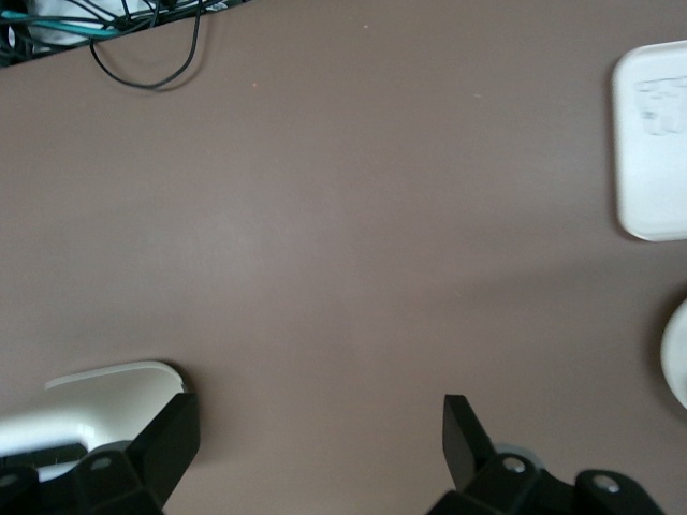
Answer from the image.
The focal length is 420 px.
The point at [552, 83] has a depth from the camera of 49.2 cm.
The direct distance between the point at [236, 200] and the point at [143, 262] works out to 15.7 cm.
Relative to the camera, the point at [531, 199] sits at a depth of 50.6 cm.
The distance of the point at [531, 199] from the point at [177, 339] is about 49.6 cm.
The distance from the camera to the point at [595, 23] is 48.2 cm.
